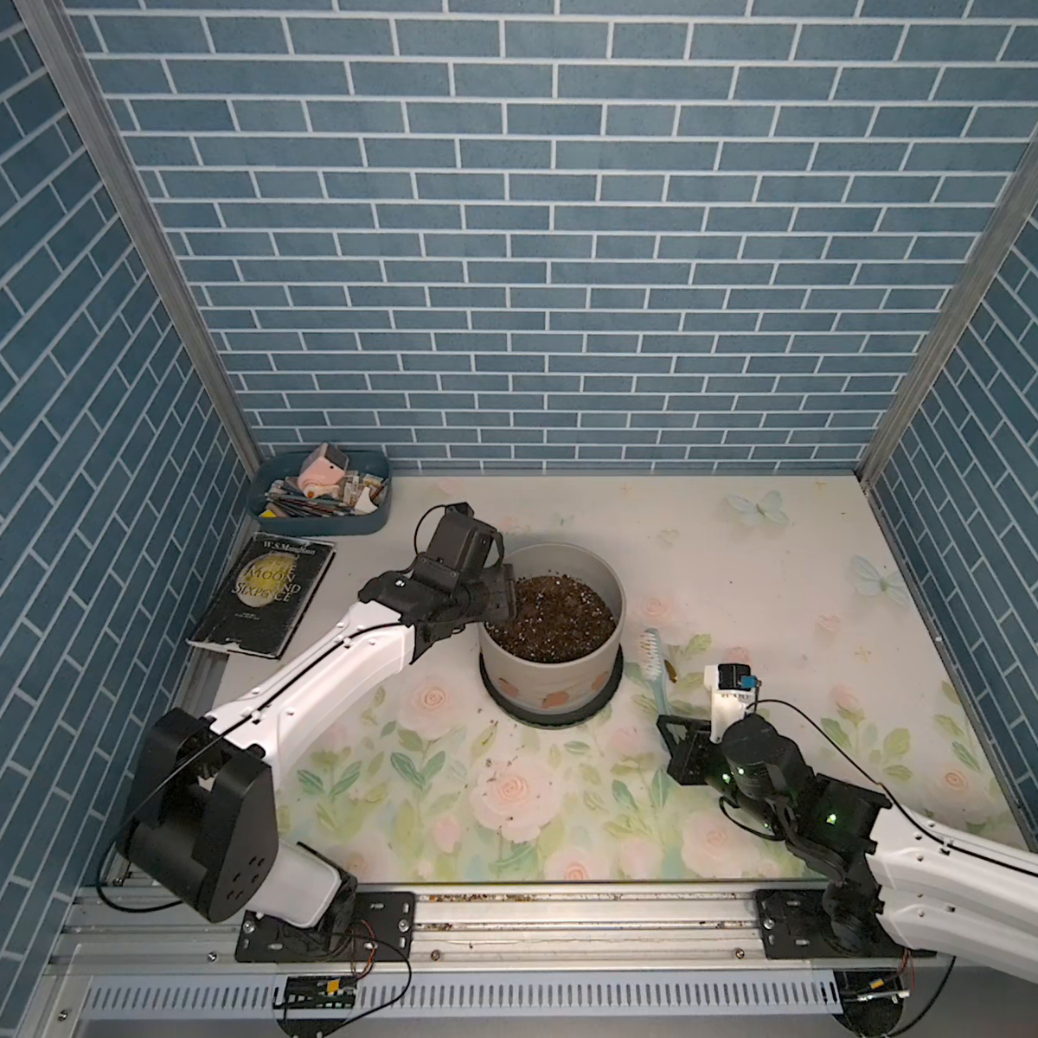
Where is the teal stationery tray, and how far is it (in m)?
(297, 495), 1.150 m
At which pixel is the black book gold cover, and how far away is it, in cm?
(260, 605), 101.9 cm
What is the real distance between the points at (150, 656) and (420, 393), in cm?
58.8
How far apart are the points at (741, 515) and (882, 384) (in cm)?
33.0
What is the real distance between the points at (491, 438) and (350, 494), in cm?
28.0
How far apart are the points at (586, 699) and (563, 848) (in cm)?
18.8
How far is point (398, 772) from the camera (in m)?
0.871
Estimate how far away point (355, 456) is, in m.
1.189
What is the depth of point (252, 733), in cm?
45.1
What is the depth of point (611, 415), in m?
1.167
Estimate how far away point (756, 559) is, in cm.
114.5
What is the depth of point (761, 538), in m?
1.157
